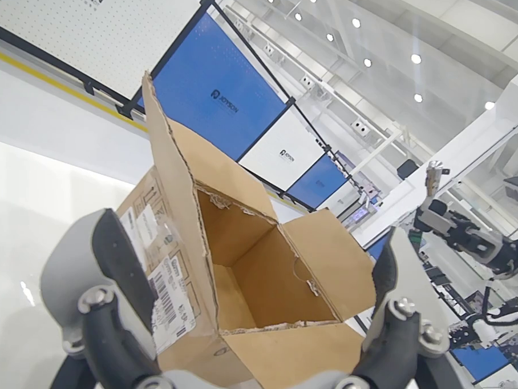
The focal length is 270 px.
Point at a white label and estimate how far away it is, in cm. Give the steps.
Position in the image: (173, 317)
Opposite edges: (158, 265), (177, 339)
Apparent span = sqrt((177 - 158)^2 + (339 - 265)^2) = 76 px
True span: about 7.5 cm
Depth = focal length * true span / apparent span = 270 * 7.5 / 76 = 26.6 cm
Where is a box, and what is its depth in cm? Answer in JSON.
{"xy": [264, 294], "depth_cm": 55.3}
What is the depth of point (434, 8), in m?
5.602
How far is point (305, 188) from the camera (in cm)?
469.2
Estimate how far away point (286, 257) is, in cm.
54.4
